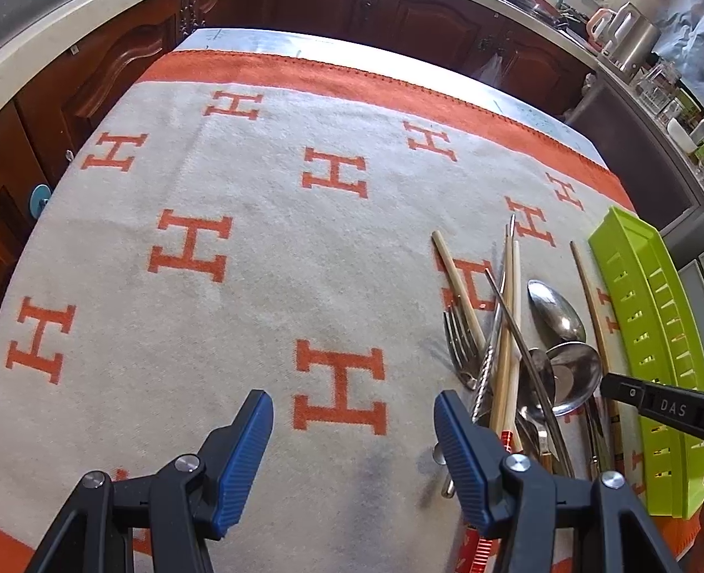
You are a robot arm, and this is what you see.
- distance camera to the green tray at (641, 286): 0.219 meters
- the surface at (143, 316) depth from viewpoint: 0.154 meters
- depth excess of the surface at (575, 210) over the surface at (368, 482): 0.166 meters
